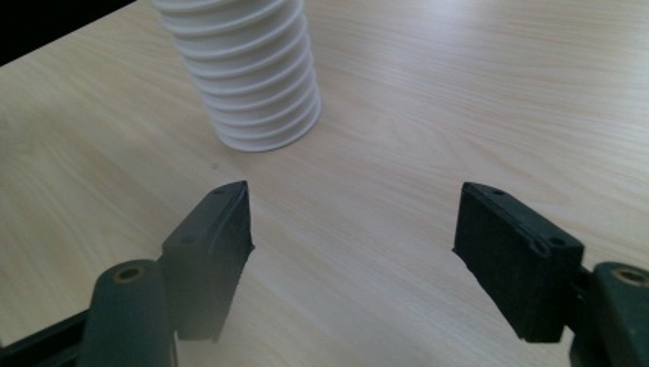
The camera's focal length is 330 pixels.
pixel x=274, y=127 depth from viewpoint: 23.0 cm.
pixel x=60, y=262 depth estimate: 20.7 cm.
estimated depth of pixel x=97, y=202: 23.7 cm.
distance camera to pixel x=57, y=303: 18.8 cm.
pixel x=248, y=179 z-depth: 22.8 cm.
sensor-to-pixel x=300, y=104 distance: 23.1 cm.
